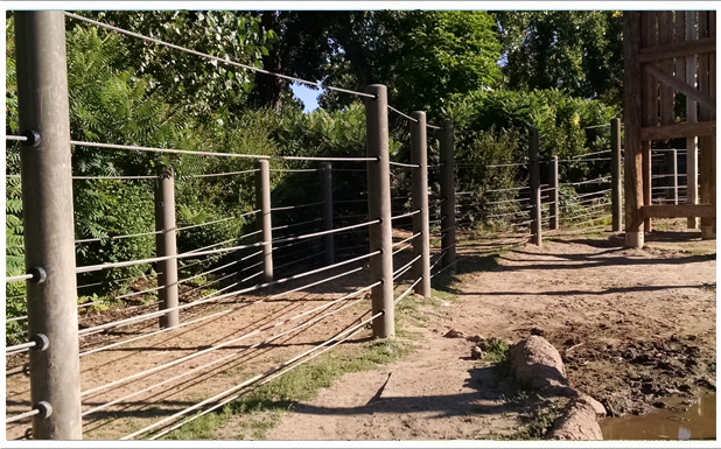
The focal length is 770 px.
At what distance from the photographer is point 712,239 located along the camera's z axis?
1146 centimetres

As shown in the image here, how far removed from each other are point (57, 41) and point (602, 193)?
14466 mm

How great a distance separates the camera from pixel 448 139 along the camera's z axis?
9.06 m

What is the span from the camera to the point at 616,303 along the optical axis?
733 centimetres

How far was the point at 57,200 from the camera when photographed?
8.70 ft

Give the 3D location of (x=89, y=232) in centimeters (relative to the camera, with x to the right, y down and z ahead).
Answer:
(-251, 8, 713)

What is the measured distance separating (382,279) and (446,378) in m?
1.17

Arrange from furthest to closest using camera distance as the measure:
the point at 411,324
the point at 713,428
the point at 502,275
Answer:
the point at 502,275
the point at 411,324
the point at 713,428

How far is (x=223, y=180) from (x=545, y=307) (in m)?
4.86

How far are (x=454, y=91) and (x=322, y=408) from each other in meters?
14.6

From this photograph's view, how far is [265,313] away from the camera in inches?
275

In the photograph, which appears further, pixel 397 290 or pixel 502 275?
pixel 502 275

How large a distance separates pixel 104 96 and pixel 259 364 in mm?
2998

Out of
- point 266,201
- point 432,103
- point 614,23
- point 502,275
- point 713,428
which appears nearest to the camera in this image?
point 713,428

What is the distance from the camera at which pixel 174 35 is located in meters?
8.31

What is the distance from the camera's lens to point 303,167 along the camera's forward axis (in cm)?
1114

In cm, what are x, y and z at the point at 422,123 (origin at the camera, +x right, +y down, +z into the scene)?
(58, -94, 716)

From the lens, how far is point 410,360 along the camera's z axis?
5.15 meters

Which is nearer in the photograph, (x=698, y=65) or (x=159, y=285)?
(x=159, y=285)

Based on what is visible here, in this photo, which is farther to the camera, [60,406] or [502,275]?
[502,275]

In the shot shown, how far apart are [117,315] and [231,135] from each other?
4249 millimetres

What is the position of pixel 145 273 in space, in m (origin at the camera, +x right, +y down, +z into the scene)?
(-2.42, 0.55, 8.68)

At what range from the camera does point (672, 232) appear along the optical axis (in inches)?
505
